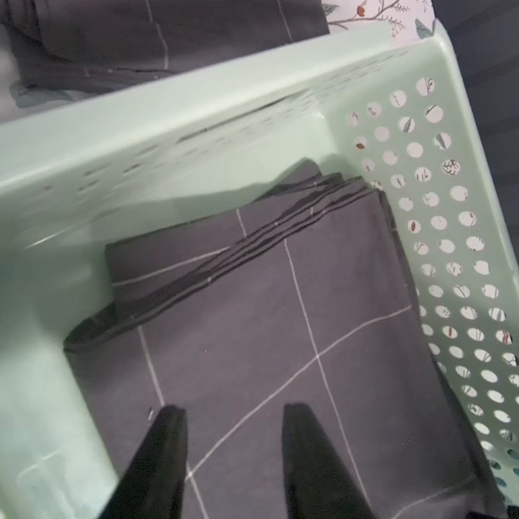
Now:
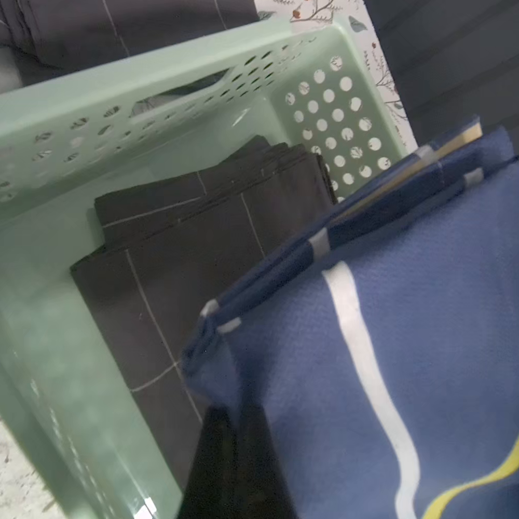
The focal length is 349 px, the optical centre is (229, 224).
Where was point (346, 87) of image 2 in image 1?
[433, 118]
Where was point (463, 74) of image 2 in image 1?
out of view
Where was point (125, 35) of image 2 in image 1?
[163, 21]
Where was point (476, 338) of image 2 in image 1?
out of view
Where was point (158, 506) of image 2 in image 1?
out of view
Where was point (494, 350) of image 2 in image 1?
out of view
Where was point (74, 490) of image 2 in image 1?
out of view
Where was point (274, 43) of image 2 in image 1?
[367, 58]
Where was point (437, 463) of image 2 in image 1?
out of view
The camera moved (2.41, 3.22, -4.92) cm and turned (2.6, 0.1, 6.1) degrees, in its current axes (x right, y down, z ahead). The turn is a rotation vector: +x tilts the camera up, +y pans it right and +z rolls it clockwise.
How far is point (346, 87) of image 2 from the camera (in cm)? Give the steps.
In image 1: (433, 118)
Lens distortion: small, but non-square pixels can throw off triangulation
Depth: about 24.4 cm
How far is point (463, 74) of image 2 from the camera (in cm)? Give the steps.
In image 1: out of view, so can't triangulate
Depth: about 41.3 cm
